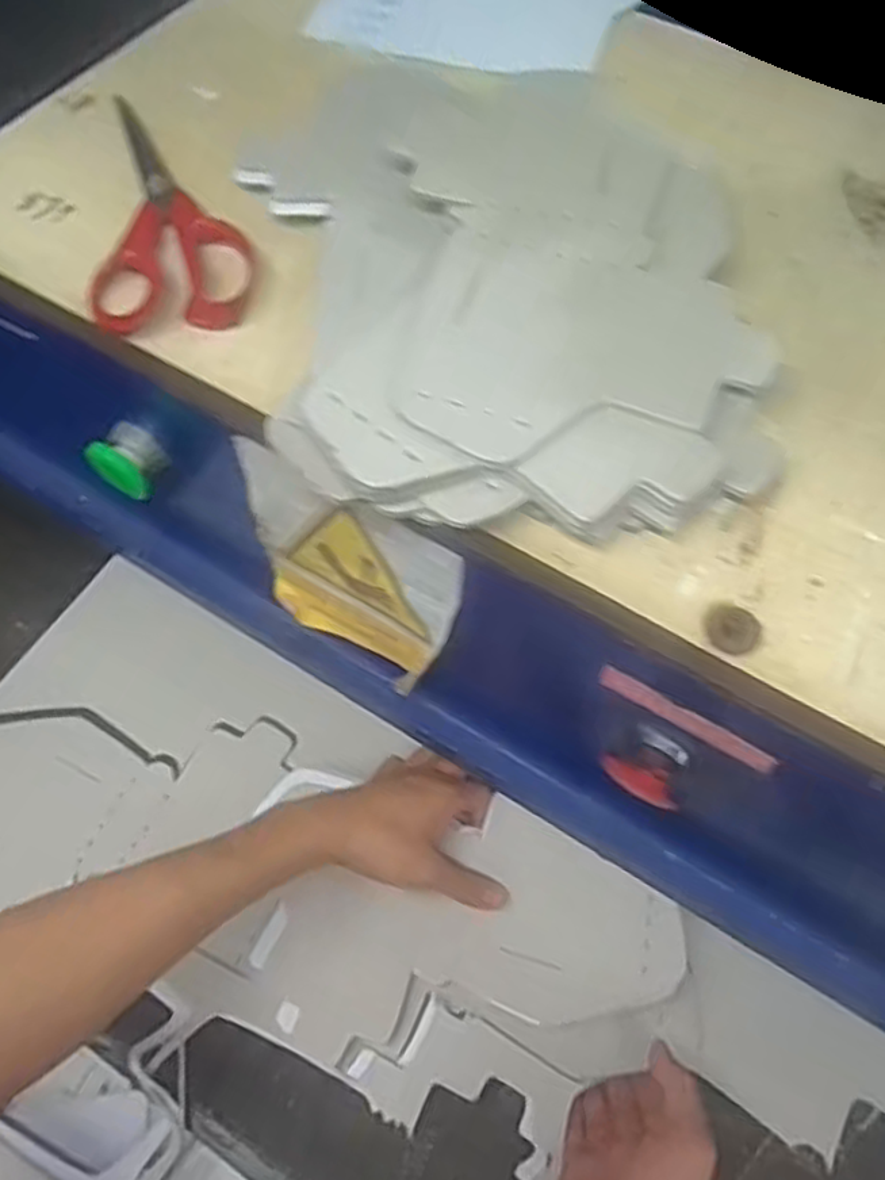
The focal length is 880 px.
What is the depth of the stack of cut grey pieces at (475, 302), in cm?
45.3
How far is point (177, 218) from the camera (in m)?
0.481
